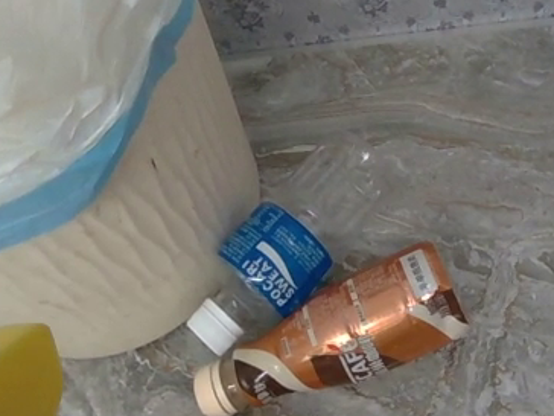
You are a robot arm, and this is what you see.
The physical width of the brown bottle seen at (x=350, y=332) comes out to 0.050 m.
In real life, the brown bottle seen at (x=350, y=332) is about 0.163 m long.
As for the blue-labelled bottle seen at (x=270, y=259) and the bin seen at (x=84, y=244), the farther away is the blue-labelled bottle.
